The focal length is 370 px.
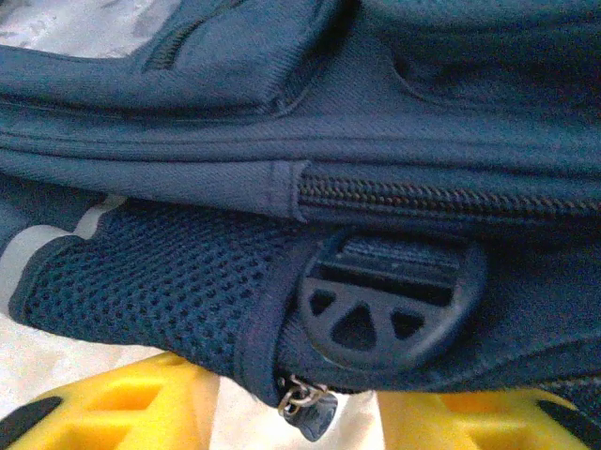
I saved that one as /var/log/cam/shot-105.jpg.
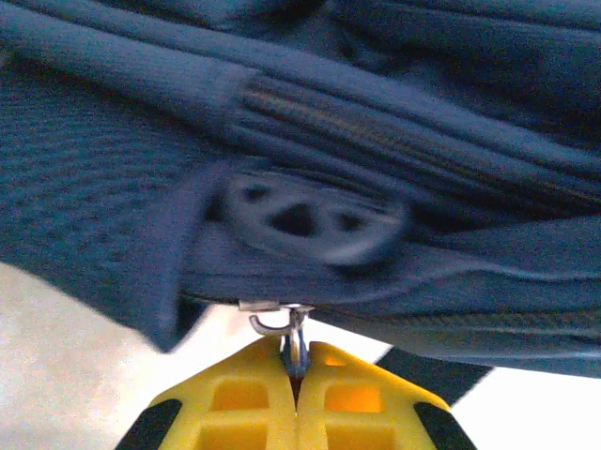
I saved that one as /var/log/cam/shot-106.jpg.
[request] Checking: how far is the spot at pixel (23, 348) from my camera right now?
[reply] 12.3cm
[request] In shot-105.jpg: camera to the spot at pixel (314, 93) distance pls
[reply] 7.9cm
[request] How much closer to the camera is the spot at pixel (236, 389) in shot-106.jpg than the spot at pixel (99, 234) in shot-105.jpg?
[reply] 3.4cm
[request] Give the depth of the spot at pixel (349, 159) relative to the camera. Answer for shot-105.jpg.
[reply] 7.3cm
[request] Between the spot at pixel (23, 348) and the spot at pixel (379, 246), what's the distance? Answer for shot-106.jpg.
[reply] 12.8cm
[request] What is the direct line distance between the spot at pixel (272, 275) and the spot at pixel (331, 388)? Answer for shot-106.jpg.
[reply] 2.6cm
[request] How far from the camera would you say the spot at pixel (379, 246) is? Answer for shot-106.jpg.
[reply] 6.2cm
